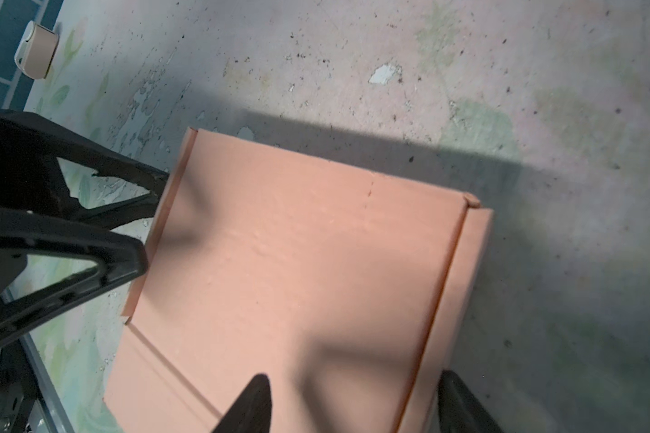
<question>Please tell me if, in the camera image, the end effector must shift up or down to be aimed at the box @ (306, 280).</question>
<answer>up</answer>
<question>What is the remaining forward travel for the fingers to reach the box @ (306, 280)?</question>
<answer>3 centimeters</answer>
<question>is the box @ (306, 280) on the gripper's right side
Return a boolean.</question>
<answer>false</answer>
